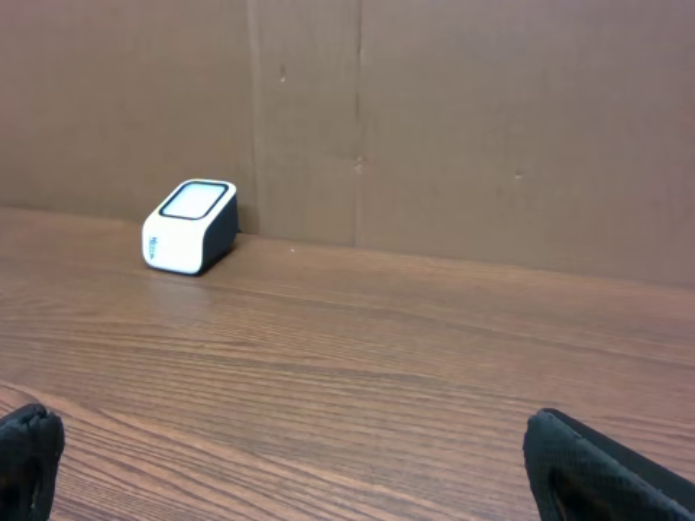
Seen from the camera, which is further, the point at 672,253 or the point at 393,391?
the point at 672,253

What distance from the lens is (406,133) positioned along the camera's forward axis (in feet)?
1.910

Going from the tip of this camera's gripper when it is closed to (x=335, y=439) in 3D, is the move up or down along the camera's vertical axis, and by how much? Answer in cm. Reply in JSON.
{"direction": "down", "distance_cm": 9.5}

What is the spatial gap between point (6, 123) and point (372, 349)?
77.9 cm

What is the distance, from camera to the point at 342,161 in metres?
0.618

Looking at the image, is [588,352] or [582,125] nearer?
[588,352]

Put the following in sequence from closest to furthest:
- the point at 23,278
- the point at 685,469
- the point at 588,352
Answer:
1. the point at 685,469
2. the point at 588,352
3. the point at 23,278

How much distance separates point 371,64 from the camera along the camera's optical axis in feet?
1.835

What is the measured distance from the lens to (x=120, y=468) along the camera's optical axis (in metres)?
0.306

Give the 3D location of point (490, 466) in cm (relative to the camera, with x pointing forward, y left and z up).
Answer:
(32.5, -9.5, -13.9)

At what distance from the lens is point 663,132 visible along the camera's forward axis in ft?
1.691

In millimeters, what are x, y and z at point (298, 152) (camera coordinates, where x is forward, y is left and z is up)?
(630, 66, 145)

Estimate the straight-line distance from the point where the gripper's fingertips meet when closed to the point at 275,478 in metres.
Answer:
0.241

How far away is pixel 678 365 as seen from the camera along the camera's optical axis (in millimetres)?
436

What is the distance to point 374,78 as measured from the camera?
1.852 feet

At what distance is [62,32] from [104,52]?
0.267ft

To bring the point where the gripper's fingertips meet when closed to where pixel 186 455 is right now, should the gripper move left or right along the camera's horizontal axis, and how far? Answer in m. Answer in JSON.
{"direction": "left", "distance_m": 0.104}

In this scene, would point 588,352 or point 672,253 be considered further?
point 672,253

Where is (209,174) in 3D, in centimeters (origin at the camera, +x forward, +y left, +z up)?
(68.3, 20.6, 12.8)

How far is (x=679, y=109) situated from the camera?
0.504 metres

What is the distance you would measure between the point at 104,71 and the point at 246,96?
0.788 ft

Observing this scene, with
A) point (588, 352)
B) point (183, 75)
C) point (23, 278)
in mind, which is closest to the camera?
point (588, 352)

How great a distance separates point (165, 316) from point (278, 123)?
0.296 m

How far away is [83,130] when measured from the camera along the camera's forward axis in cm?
72.3

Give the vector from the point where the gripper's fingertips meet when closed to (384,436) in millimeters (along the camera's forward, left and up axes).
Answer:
(250, -35, -93)

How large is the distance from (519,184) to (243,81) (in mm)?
370

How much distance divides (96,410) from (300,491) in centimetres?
17.9
